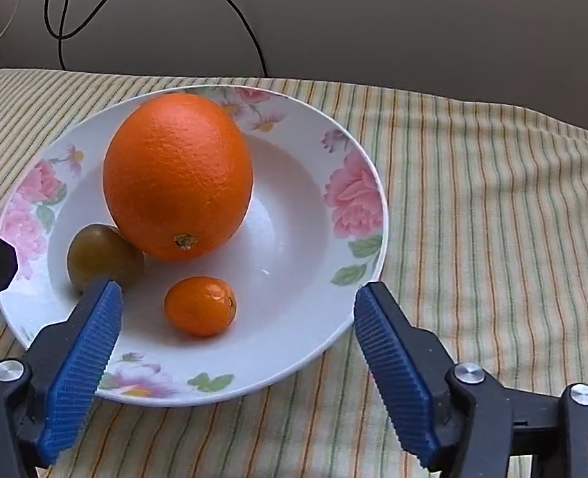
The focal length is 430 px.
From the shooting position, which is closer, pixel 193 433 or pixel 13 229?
pixel 193 433

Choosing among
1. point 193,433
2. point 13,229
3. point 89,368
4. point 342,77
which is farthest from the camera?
point 342,77

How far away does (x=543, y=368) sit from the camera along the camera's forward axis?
163 mm

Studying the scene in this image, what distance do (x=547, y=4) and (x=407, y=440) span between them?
0.420 metres

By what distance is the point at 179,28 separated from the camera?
1.356 ft

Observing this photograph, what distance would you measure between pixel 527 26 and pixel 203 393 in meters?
0.423

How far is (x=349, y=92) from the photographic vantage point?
0.922 ft

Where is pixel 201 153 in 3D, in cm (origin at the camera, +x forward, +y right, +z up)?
(15.7, -3.5, 3.2)

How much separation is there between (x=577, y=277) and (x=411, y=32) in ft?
0.965

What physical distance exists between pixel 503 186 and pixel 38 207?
252mm

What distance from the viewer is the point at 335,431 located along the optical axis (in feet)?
0.502

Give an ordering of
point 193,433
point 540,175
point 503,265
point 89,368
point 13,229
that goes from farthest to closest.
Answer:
point 540,175 > point 503,265 > point 13,229 > point 193,433 > point 89,368

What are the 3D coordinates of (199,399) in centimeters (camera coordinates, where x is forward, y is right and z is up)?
(12.8, -2.8, -5.2)

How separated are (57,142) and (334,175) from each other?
150 mm

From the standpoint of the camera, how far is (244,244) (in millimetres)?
202

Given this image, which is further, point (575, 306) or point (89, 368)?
point (575, 306)

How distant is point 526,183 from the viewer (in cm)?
22.6

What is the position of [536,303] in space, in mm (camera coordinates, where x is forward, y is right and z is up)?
(184, 119, -35)

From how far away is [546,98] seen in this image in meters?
0.400

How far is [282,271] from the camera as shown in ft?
0.623

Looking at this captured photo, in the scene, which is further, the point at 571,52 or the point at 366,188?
the point at 571,52

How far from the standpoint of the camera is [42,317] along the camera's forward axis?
15.1 centimetres

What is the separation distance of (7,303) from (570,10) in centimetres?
49.5
